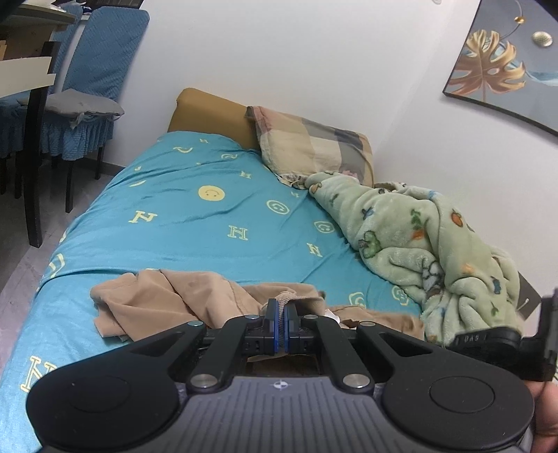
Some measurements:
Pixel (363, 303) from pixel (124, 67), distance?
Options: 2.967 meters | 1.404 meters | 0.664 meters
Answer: 1.404 meters
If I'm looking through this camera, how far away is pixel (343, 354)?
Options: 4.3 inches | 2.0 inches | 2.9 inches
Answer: 2.9 inches
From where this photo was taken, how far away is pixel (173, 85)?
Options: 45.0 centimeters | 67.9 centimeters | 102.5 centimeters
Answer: 102.5 centimeters
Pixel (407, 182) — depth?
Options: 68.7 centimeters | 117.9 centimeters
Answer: 117.9 centimeters
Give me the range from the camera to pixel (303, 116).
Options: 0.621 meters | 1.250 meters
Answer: 1.250 meters
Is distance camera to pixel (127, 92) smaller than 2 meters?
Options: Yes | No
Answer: Yes
